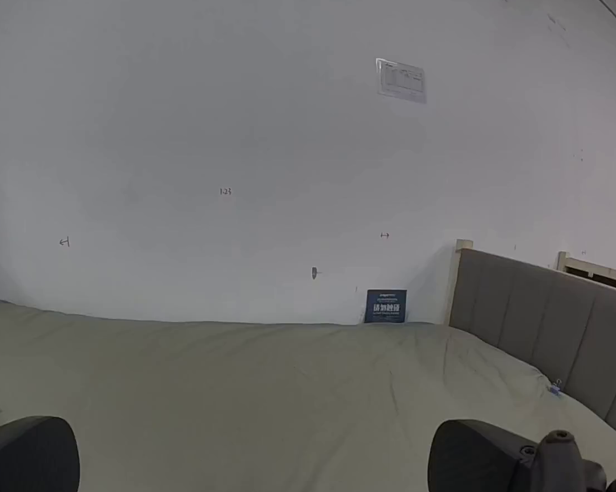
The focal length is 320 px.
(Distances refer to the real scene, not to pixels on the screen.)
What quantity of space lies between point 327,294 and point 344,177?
0.44m

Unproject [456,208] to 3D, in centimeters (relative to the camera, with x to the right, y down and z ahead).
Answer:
(64.0, -16.6, 126.8)

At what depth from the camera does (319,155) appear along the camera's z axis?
1.13 m

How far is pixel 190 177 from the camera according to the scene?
41.15 inches

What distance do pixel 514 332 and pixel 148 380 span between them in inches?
40.76

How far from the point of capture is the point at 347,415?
0.57 m

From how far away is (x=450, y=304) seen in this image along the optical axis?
1.24m

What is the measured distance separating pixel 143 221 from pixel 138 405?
70.9 cm

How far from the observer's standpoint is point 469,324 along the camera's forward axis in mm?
1069

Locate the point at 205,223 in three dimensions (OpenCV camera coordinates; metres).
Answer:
(-0.359, -0.082, 1.073)

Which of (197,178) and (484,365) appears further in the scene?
(197,178)

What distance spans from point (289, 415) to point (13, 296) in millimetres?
1273

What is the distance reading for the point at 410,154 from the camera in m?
1.20

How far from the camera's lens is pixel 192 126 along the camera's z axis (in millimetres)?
1026

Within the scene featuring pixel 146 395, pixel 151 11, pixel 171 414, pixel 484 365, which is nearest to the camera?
pixel 171 414

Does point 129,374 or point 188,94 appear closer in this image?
point 129,374

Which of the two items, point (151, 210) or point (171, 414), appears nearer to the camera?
point (171, 414)

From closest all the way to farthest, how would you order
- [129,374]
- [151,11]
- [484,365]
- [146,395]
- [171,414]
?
[171,414]
[146,395]
[129,374]
[484,365]
[151,11]

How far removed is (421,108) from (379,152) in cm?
28.8

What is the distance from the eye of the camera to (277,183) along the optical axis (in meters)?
1.11

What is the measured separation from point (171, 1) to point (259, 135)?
0.70 m

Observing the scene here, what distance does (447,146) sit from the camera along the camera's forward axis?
1231 mm

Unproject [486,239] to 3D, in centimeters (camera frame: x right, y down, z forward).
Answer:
(82.0, -4.1, 131.9)
